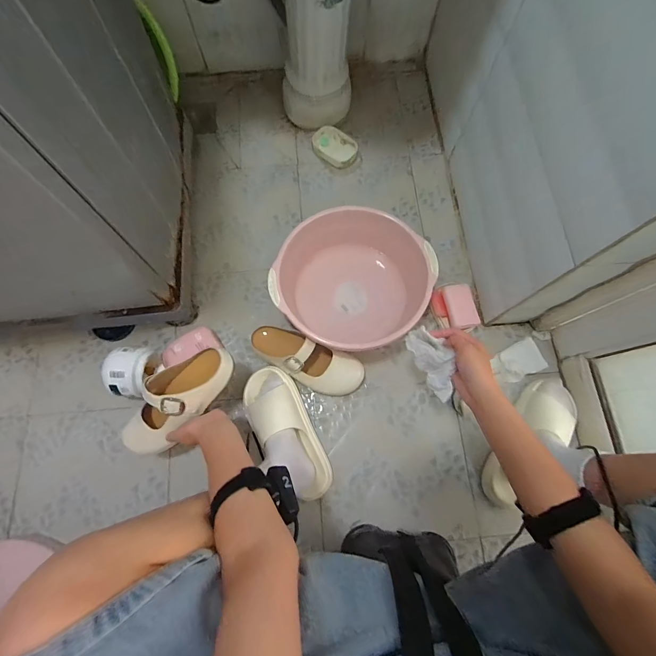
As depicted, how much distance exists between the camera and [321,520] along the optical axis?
66.8cm

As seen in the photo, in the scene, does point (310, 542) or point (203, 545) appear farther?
point (310, 542)

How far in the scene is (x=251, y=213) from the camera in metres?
0.86

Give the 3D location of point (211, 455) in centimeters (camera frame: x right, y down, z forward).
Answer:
(-16.5, 18.1, 47.8)

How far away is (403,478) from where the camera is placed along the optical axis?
688 mm

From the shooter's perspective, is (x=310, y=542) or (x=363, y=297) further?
(x=363, y=297)

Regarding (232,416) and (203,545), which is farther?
(232,416)

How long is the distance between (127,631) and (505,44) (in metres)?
0.95

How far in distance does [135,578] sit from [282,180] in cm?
86.3

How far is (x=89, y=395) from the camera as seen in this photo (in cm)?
73.0

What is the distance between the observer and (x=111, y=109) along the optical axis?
49.2 centimetres

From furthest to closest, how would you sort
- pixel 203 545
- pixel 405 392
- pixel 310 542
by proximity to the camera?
pixel 405 392, pixel 310 542, pixel 203 545

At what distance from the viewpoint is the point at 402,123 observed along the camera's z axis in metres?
0.97

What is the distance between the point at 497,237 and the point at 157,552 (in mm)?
734

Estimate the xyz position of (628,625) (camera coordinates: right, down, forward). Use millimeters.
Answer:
(269, 267, 302)

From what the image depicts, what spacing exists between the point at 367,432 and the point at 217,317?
42.6 cm

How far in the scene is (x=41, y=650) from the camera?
8.64 inches

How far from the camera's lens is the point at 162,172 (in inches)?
26.31

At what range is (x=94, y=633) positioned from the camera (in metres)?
0.24

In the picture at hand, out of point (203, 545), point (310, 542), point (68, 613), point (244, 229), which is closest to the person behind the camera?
point (68, 613)

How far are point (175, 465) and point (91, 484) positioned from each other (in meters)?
0.17

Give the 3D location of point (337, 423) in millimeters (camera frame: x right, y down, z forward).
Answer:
(21, 204, 720)

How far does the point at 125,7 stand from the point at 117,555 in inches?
31.74
